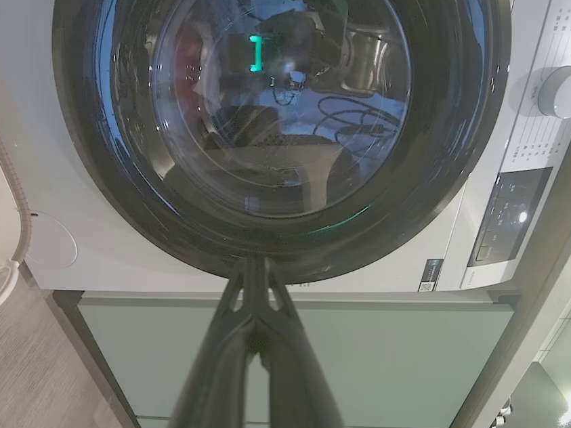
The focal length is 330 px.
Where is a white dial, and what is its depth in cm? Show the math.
Pixel: (565, 92)
Opposite edges: (557, 117), (570, 66)
Size in the image = sqrt((570 - 557)^2 + (117 - 66)^2) = 53 px
Actual size: about 5.5 cm
Distance = focal length * actual size / size in the image = 330 * 5.5 / 53 = 34.2 cm
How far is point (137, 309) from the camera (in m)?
0.606
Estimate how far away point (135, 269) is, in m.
0.546
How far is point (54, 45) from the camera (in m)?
0.350
